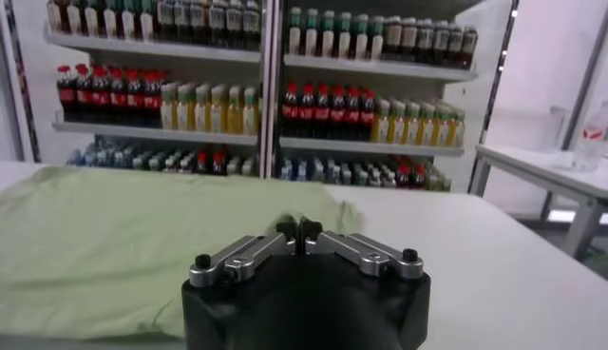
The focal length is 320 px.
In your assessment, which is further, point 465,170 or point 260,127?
point 465,170

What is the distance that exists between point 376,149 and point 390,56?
16.79 inches

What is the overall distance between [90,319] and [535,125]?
2595 mm

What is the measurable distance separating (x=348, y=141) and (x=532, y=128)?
1525mm

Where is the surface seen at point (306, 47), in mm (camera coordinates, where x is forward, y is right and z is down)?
(1390, -6, -582)

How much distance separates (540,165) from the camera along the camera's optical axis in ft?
3.393

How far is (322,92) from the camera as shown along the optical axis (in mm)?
1435

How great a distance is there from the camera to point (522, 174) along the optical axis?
1102 millimetres

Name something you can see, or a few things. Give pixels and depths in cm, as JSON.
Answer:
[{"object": "green cloth", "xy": [104, 243], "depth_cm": 40.2}]

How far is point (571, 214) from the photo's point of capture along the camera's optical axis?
2312 millimetres

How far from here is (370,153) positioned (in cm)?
171.6

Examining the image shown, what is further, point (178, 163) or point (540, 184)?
point (178, 163)

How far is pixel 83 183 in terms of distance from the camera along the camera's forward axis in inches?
22.49

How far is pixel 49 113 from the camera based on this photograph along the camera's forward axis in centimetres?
154.4

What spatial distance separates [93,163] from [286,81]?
0.993 meters

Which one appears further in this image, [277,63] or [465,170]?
[465,170]

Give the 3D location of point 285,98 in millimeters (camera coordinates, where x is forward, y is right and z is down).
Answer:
(1411, -100, -360)

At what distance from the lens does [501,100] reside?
6.787ft
